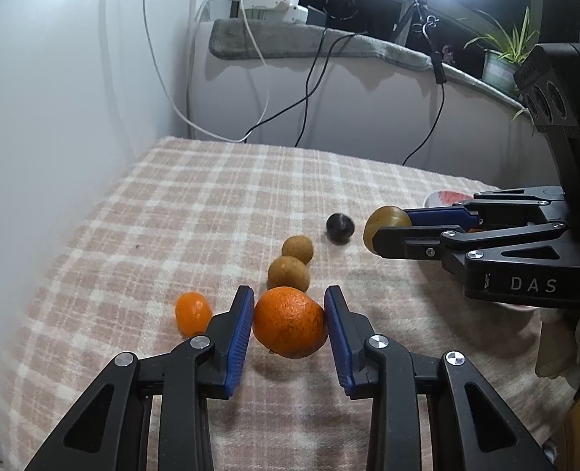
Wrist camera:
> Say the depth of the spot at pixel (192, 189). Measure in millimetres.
258 millimetres
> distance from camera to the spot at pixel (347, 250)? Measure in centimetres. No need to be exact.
22 centimetres
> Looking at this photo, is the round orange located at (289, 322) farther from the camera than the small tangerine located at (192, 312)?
nope
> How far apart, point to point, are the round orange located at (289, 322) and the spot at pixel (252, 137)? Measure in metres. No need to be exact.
0.47 metres
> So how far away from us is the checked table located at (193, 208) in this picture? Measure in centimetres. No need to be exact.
24 centimetres
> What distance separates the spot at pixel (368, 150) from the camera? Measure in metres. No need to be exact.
0.52 metres
